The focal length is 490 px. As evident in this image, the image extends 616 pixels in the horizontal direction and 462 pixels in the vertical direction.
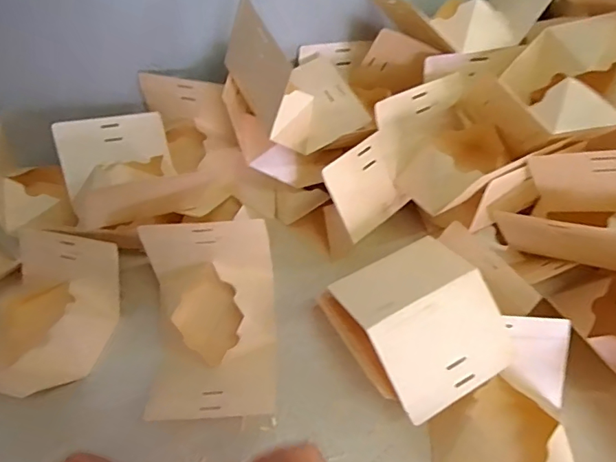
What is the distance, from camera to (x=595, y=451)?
447mm

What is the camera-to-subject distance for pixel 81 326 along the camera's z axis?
518 mm

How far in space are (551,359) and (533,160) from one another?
19.0 centimetres

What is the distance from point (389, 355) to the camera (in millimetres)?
423

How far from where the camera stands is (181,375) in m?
0.481

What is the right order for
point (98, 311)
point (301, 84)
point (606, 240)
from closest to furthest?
point (606, 240), point (98, 311), point (301, 84)

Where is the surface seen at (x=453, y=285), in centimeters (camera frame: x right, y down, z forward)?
(13.5, 5.1, 45.1)

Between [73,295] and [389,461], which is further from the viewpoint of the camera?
[73,295]

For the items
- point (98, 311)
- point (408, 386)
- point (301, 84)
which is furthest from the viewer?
point (301, 84)

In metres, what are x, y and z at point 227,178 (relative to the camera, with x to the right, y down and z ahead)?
(-0.102, -0.067, 0.618)

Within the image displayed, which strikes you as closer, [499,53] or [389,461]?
[389,461]

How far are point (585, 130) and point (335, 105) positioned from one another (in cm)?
27.9

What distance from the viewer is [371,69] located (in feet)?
2.073

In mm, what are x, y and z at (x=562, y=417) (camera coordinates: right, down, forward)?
(241, 177, 460)

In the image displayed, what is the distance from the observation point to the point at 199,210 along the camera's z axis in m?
0.599

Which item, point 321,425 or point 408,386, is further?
point 321,425

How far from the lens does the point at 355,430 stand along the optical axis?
472 millimetres

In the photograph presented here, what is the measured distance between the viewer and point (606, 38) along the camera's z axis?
0.529 meters

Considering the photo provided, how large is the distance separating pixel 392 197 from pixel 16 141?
18.38 inches

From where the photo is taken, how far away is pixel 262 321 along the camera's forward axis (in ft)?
1.691

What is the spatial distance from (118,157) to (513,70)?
479 mm

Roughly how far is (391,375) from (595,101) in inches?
12.43

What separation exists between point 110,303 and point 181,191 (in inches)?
5.82
